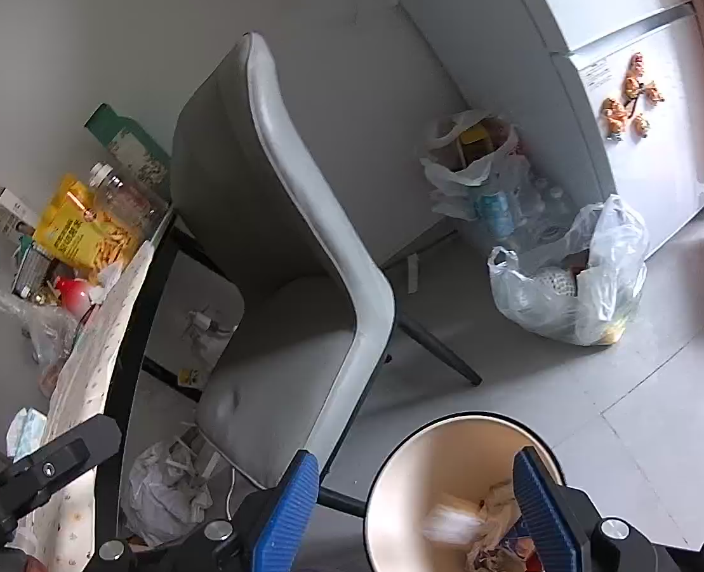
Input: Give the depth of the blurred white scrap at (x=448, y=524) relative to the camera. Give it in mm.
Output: 483 millimetres
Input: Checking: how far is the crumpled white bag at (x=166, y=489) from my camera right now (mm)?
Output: 1303 millimetres
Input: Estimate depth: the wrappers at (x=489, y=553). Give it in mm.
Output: 454 millimetres
